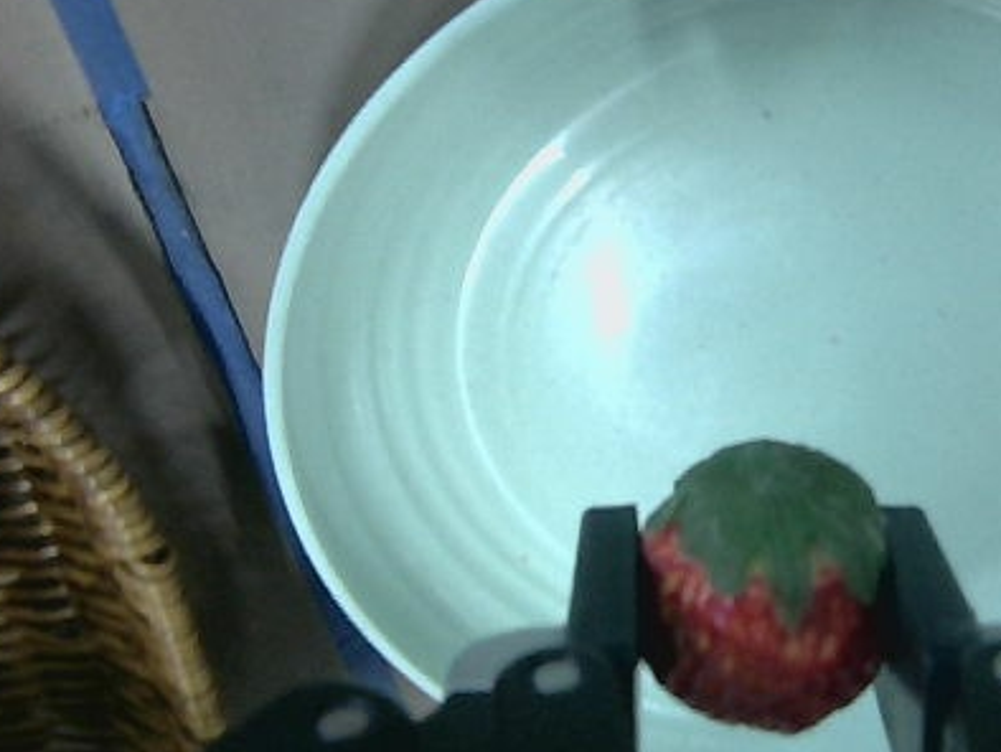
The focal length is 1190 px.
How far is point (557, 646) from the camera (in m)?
0.12
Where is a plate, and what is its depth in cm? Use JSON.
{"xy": [920, 184], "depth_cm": 20.5}
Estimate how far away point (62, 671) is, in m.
0.26
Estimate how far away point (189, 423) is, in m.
0.24
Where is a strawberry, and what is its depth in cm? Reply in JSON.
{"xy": [763, 547], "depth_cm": 13.3}
